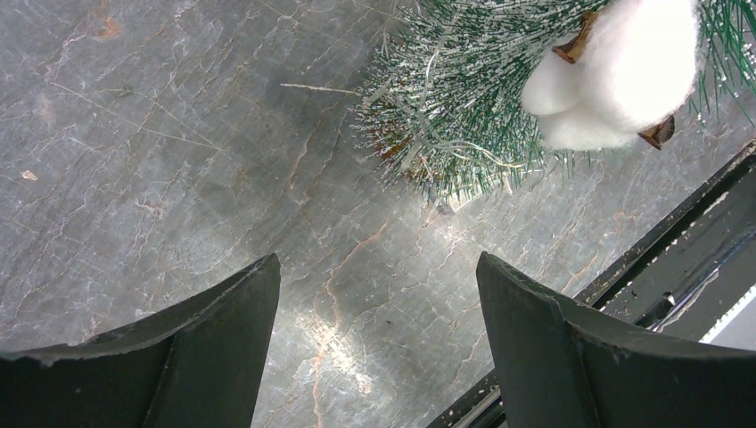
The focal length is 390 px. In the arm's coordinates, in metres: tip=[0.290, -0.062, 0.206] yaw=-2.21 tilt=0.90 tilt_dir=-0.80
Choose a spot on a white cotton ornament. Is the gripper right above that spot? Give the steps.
White cotton ornament: pixel (636, 61)
Spot straight below the gripper: (338, 237)
Gap right in the image ≈ 0.049 m
Gap up in the image ≈ 0.054 m
Image right, in the arm's axes = (cos(yaw), sin(yaw)) = (cos(-2.21), sin(-2.21)) = (-0.597, -0.803)
Image up, in the arm's axes = (-sin(yaw), cos(yaw)) = (0.803, -0.597)
Move = gap right × image right + gap up × image up = 0.049 × (-0.597, -0.803) + 0.054 × (0.803, -0.597) = (0.014, -0.072) m
New position = tip + move = (0.290, -0.062) + (0.014, -0.072) = (0.304, -0.134) m
Distance to move = √(0.014² + (-0.072)²) = 0.073 m
Lined up (within 0.02 m)? 0.073 ≥ 0.02, so no
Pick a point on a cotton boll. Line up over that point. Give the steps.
Cotton boll: pixel (552, 85)
Spot straight below the gripper: (338, 237)
Gap right in the image ≈ 0.043 m
Gap up in the image ≈ 0.056 m
Image right, in the arm's axes = (cos(yaw), sin(yaw)) = (cos(-2.21), sin(-2.21)) = (-0.597, -0.803)
Image up, in the arm's axes = (-sin(yaw), cos(yaw)) = (0.803, -0.597)
Move = gap right × image right + gap up × image up = 0.043 × (-0.597, -0.803) + 0.056 × (0.803, -0.597) = (0.019, -0.068) m
New position = tip + move = (0.290, -0.062) + (0.019, -0.068) = (0.309, -0.130) m
Distance to move = √(0.019² + (-0.068)²) = 0.071 m
Lined up to begin with (within 0.02 m)? 0.071 ≥ 0.02, so no
